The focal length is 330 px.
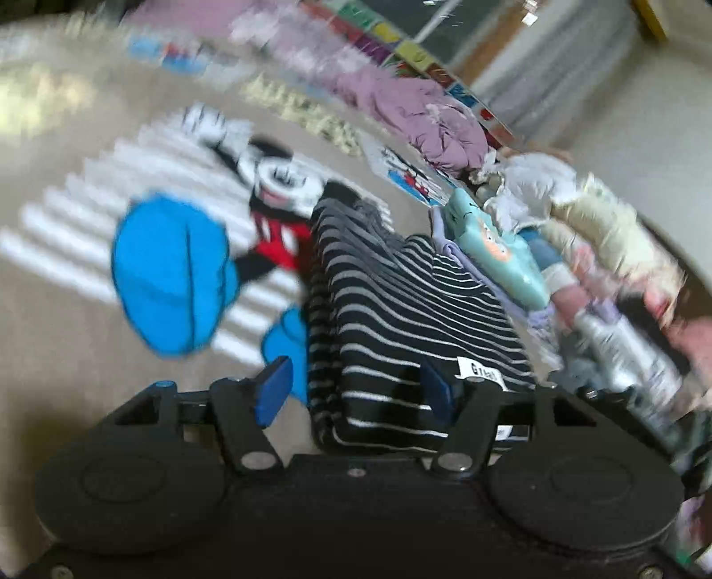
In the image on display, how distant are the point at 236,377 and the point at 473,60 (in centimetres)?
192.1

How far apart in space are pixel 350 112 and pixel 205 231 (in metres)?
0.968

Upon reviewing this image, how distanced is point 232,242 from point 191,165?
0.318 feet

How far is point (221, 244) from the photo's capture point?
0.659 ft

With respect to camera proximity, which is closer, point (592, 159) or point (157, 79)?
point (157, 79)

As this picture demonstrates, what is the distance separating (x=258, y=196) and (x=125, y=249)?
0.142 metres

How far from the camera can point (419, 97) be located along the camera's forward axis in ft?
4.371

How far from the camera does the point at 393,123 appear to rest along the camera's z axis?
1203 millimetres

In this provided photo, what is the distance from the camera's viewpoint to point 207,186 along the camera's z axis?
0.771 ft

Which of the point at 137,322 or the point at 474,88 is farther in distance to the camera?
the point at 474,88

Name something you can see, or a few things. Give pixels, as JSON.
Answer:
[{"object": "folded black-and-white striped shirt", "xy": [400, 312]}]

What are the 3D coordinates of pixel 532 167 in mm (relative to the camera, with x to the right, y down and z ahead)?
(710, -490, 1136)

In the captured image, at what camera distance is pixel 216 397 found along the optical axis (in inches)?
3.31

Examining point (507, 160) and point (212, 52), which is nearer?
point (212, 52)

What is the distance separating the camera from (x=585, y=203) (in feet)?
2.734

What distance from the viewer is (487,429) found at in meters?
0.071

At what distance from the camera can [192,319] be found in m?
0.149

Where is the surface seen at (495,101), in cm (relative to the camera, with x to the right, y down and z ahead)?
(76.6, -102.9, 149.1)
